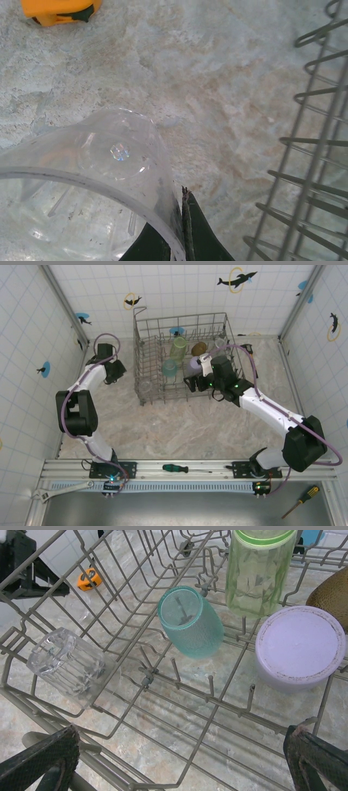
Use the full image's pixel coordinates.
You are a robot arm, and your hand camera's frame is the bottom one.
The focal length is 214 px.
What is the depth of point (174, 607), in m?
0.25
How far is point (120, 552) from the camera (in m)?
0.59
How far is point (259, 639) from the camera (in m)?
0.17
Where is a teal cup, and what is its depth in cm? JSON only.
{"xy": [190, 623], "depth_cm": 23.5}
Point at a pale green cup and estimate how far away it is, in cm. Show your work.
Position in the image: (260, 570)
Edges: (227, 568), (287, 575)
Size in pixels = √((287 − 227)² + (575 − 568)²) = 60 px
Actual size ≈ 7.0 cm
Distance from the camera = focal length × actual size / size in pixels = 214 × 7.0 / 60 = 25.0 cm
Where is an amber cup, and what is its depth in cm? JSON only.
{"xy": [332, 592], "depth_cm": 23.0}
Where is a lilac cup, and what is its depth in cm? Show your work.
Position in the image: (301, 647)
Edges: (293, 606), (307, 687)
Size in pixels = √((307 − 293)² + (687 − 606)²) = 82 px
Actual size ≈ 6.3 cm
Distance from the camera = focal length × actual size / size in pixels = 214 × 6.3 / 82 = 16.4 cm
